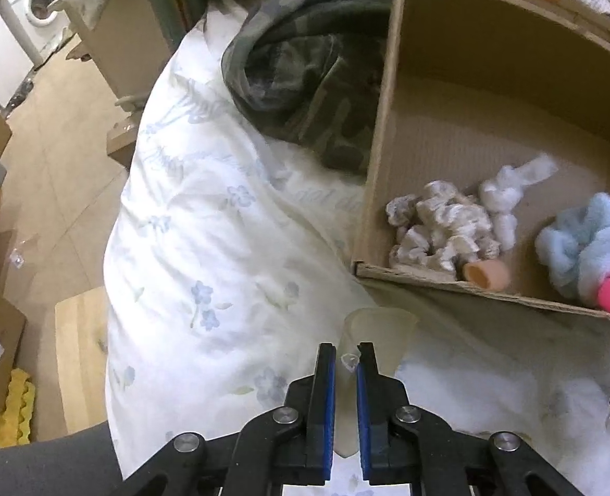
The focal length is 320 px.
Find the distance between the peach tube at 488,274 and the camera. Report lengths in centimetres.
It's about 16.1 cm away.

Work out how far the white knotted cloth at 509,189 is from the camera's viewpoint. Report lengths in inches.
The depth is 7.0 in.

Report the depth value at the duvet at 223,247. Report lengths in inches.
Around 8.5 in.

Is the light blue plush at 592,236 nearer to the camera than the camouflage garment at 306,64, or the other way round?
The light blue plush is nearer.

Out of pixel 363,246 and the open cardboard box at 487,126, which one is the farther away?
The open cardboard box at 487,126, it's more distant.

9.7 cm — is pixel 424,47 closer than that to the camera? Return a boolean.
False

